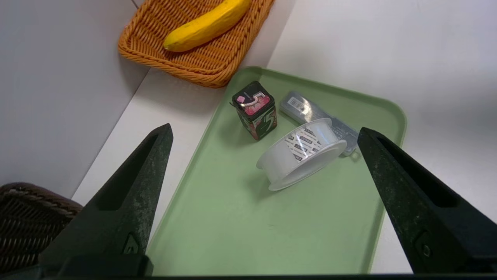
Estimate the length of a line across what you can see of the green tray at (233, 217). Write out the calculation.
Physical size ≈ 27.5 cm
Edge pixels: (188, 166), (383, 216)
Size in pixels = √((383 − 188)² + (216 − 166)²) = 201 px
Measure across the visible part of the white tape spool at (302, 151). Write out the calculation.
Physical size ≈ 8.9 cm
Edge pixels: (265, 173), (335, 133)
Size in pixels = √((335 − 265)² + (173 − 133)²) = 81 px
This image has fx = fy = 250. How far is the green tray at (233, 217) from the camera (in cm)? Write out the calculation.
Distance from the camera = focal length × physical size / size in pixels = 250 × 27.5 / 201 = 34.2 cm
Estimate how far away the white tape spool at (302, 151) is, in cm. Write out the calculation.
Distance from the camera = focal length × physical size / size in pixels = 250 × 8.9 / 81 = 27.5 cm
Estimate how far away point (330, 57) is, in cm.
40.9
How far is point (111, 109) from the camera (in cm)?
41.5
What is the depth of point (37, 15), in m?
0.286
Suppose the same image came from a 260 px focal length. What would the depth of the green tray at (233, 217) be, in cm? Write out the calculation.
Distance from the camera = focal length × physical size / size in pixels = 260 × 27.5 / 201 = 35.6 cm
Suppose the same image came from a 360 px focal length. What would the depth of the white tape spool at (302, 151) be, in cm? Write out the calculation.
Distance from the camera = focal length × physical size / size in pixels = 360 × 8.9 / 81 = 39.6 cm
